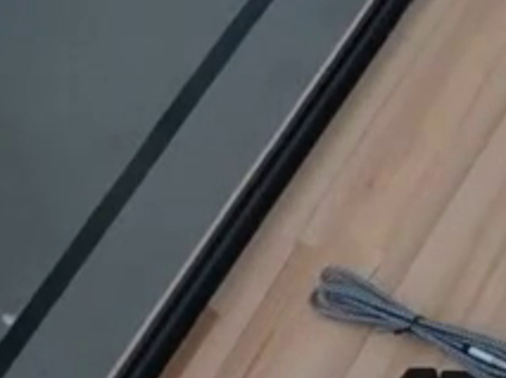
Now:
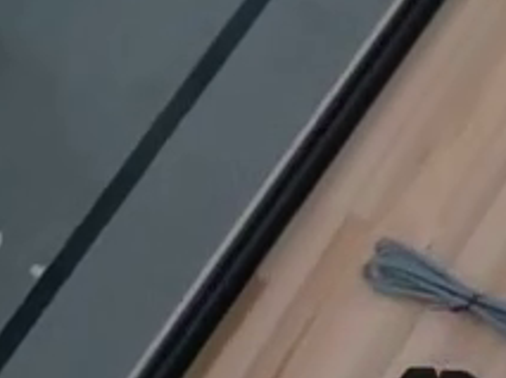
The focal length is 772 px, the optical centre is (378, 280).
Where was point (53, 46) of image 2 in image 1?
[23, 98]
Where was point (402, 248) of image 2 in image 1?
[348, 275]
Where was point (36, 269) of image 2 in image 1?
[8, 318]
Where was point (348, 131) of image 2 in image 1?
[295, 166]
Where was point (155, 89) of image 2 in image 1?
[125, 137]
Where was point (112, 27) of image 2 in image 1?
[82, 78]
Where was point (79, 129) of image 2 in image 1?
[49, 179]
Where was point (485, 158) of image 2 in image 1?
[426, 187]
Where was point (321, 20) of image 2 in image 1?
[287, 67]
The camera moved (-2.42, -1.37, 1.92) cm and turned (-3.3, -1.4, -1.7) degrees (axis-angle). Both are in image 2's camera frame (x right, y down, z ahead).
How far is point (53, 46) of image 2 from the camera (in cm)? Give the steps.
Same point in image 1: (23, 98)
Lens distortion: small
Corrected for the turn = (23, 98) rotated by (3.3, 1.4, 1.7) degrees = (46, 42)
Disparity in x = 46 − 53 = -7 px, too small to triangulate
Depth by eye ≈ 207.0 cm
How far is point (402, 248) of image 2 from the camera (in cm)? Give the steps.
Same point in image 1: (348, 275)
Lens distortion: small
Corrected for the turn = (348, 275) rotated by (3.3, 1.4, 1.7) degrees = (368, 230)
Disparity in x = 368 − 402 = -34 px
Pixels from centre = 368 − 378 = -10 px
Depth = (focal length × move right − pixels from centre × move ahead) ÷ disparity = (772 × (-2.42) − (-10) × 1.92) ÷ (-34) = (-1868.24 − (-19.2)) ÷ (-34) = -1849.04 ÷ (-34) = 54.4 cm
